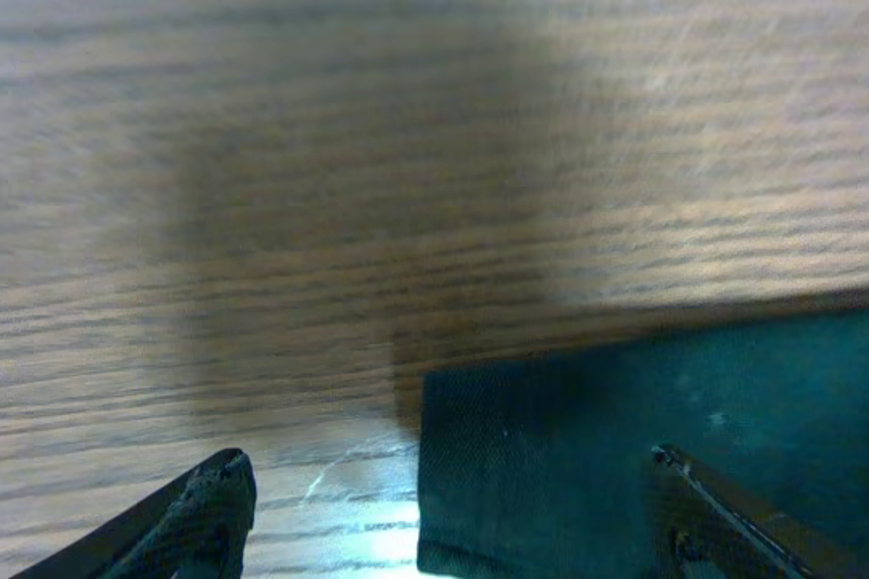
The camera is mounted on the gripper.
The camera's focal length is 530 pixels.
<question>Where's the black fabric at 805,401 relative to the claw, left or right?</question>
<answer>Right, I think.</answer>
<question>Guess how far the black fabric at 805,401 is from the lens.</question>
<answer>I'd say 0.138 m.</answer>
